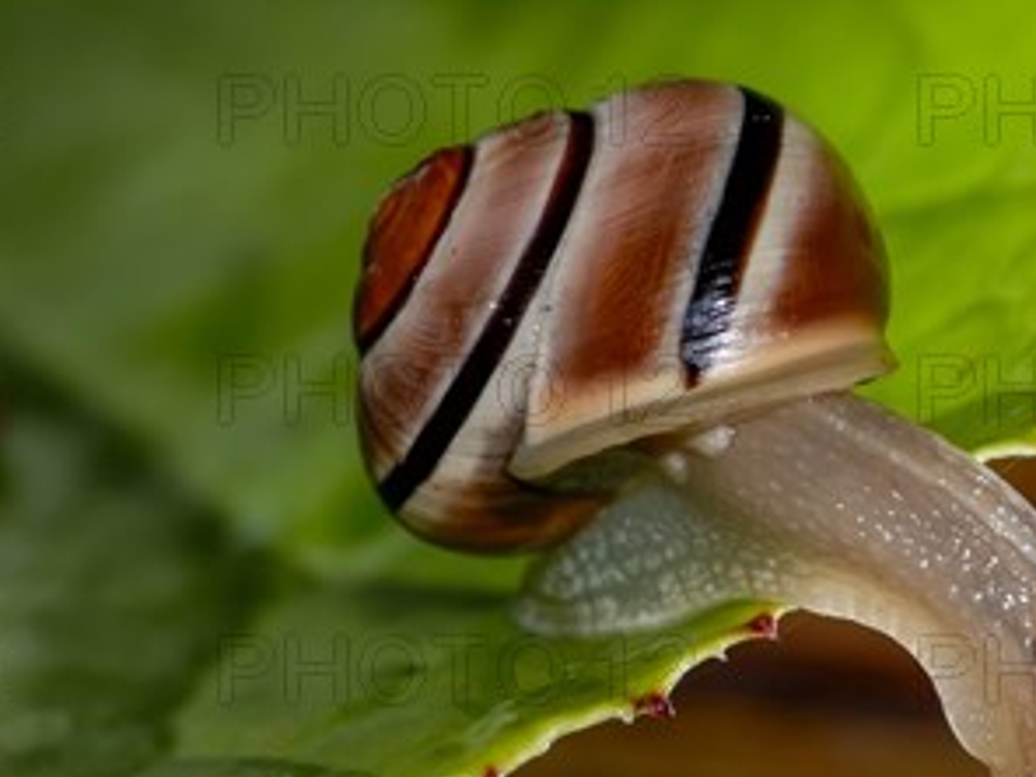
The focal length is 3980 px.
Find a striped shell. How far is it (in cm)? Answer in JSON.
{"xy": [600, 299], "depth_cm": 14.0}
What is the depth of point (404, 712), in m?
0.129
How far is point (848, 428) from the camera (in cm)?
14.1
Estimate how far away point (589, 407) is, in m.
0.140
